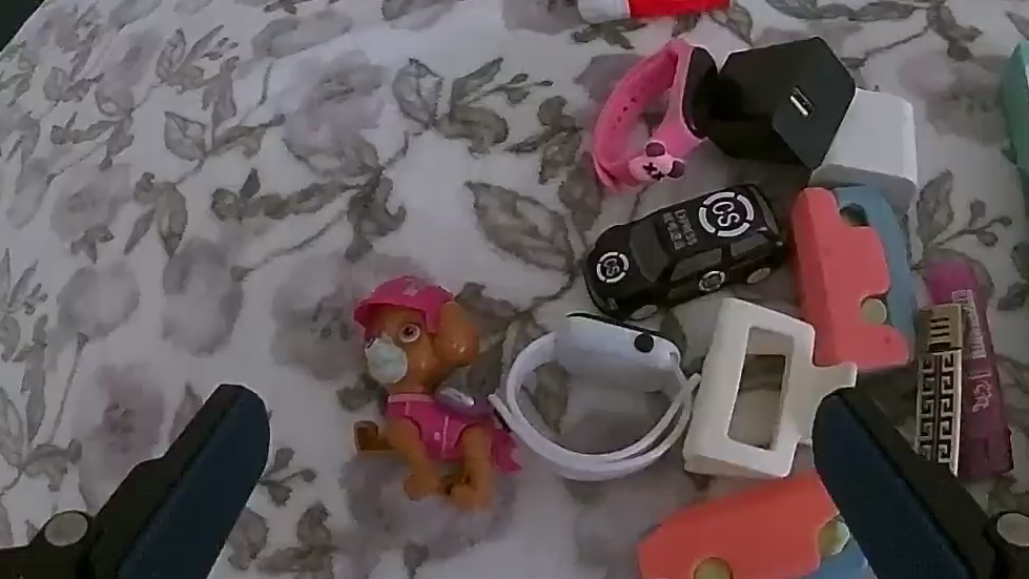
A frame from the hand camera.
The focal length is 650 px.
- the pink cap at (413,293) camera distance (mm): 209
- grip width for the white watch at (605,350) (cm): 5.0
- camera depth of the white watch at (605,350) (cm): 18.9
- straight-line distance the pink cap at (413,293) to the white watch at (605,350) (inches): 2.6
